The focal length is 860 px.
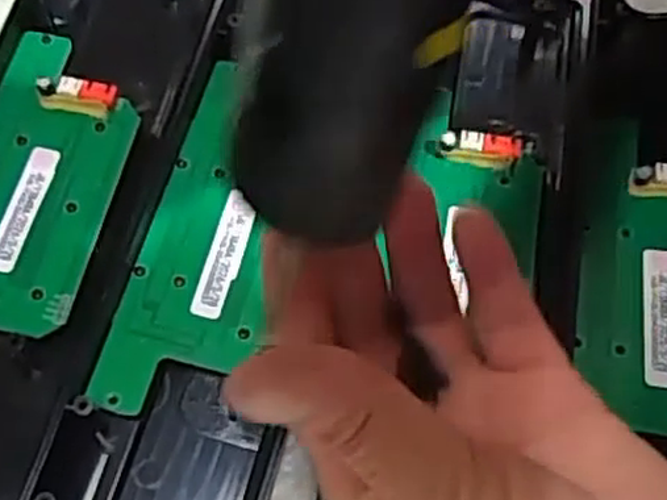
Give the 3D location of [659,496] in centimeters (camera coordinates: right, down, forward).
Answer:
(7.1, 5.4, 18.7)

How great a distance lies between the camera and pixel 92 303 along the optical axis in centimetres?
28.1

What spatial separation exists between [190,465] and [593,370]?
0.133 metres

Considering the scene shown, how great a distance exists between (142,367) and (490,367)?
0.116 m

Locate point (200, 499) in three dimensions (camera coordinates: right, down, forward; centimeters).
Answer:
(-4.1, 7.8, 26.1)

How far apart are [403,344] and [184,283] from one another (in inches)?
3.83

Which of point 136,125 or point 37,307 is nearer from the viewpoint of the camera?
point 37,307

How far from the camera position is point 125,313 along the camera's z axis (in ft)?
0.914

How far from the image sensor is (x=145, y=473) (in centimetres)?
26.4

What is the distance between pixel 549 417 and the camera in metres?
0.201

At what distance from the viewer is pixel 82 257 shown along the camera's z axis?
11.35 inches

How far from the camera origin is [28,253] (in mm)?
288

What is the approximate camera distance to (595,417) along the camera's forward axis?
201 mm

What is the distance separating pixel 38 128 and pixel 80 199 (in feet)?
0.111

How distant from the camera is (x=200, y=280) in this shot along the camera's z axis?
28.7 centimetres

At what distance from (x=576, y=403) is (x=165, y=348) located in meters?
0.133

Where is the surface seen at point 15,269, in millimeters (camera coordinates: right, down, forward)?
(-107, 7, 285)

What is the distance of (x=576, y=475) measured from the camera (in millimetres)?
192

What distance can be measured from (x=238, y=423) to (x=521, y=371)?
102 millimetres
